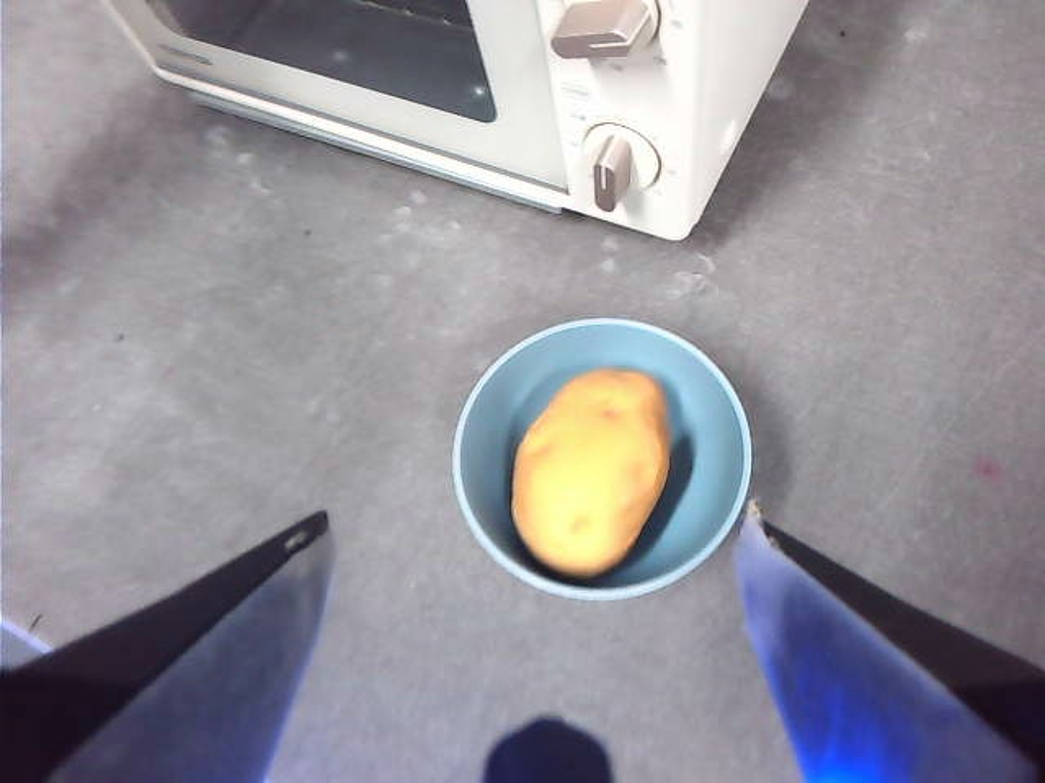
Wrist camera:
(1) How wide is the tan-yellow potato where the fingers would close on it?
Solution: 6.2 centimeters
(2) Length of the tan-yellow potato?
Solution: 9.3 centimeters
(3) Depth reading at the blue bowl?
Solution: 31.5 centimeters
